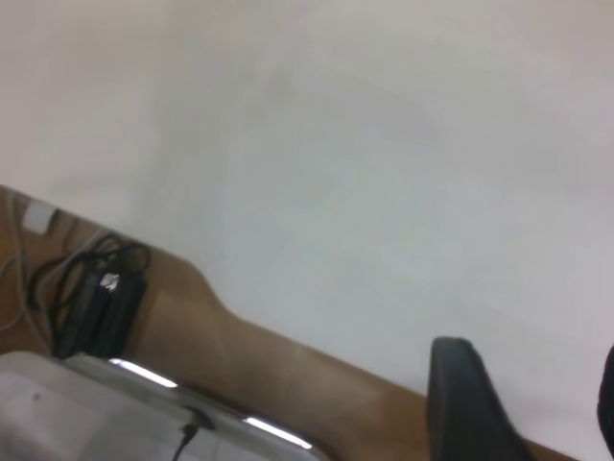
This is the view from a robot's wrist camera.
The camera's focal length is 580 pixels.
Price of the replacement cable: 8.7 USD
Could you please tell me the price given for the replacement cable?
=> The price given for the replacement cable is 8.7 USD.
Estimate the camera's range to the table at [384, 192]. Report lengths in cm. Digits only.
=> 44.9
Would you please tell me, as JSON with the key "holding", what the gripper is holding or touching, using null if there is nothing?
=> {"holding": null}
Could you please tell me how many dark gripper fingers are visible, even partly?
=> Two dark gripper fingers are visible.
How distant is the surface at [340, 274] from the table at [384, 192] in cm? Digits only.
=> 7.2
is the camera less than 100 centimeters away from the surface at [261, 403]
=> Nope.
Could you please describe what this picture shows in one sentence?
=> A blurry view shows a large, empty white surface with a brown area along its edge, some cables and black items at the left, a shiny grey object at the lower left, and dark gripper fingers at the lower right.
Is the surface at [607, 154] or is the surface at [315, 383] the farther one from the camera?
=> surface at [315, 383]
